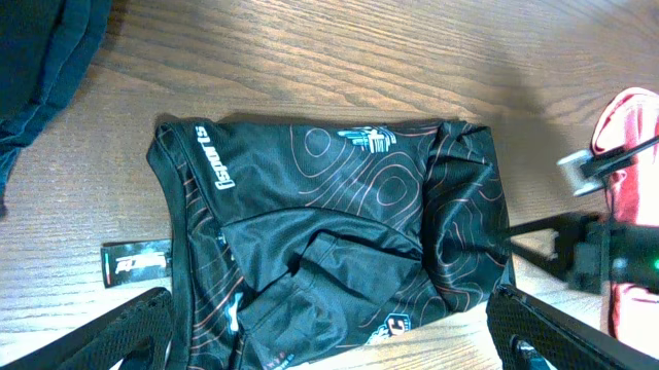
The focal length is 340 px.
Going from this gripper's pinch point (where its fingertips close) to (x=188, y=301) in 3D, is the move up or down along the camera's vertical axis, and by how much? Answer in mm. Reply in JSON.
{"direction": "down", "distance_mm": 58}

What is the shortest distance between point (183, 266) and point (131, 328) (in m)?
0.20

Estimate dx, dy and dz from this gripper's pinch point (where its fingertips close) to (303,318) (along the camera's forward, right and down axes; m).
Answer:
(0.191, -0.024, 0.080)

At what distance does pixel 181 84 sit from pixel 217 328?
204 millimetres

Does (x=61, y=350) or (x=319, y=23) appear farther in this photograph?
(x=319, y=23)

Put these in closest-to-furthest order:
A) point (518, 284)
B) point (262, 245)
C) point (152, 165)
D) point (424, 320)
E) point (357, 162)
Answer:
point (152, 165) < point (262, 245) < point (357, 162) < point (424, 320) < point (518, 284)

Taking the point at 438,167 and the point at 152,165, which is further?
the point at 438,167

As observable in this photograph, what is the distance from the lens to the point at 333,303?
295 mm

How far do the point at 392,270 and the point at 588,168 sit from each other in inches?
8.17

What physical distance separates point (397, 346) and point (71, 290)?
29.9 cm

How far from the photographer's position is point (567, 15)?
1.826 ft

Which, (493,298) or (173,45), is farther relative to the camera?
(173,45)

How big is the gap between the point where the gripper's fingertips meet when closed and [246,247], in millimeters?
201

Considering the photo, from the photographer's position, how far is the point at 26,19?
0.609 ft

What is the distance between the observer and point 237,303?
0.28 m

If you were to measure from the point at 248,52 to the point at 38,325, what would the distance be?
262 millimetres

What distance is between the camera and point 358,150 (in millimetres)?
322

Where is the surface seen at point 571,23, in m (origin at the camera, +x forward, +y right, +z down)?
(0.562, 0.408, -0.276)

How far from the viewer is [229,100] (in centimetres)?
29.4

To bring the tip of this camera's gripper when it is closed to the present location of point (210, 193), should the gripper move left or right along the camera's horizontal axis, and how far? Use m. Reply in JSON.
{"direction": "left", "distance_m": 0.098}

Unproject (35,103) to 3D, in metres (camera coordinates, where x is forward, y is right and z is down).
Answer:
(0.205, -0.184, -0.051)

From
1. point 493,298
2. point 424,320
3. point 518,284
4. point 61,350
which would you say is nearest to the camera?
point 61,350

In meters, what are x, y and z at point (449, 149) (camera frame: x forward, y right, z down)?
(0.381, 0.134, -0.041)

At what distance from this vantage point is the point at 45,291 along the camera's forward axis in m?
0.23

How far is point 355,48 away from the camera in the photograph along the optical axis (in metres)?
0.36

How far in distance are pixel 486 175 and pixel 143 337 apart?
15.04 inches

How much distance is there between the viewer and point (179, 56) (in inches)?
10.96
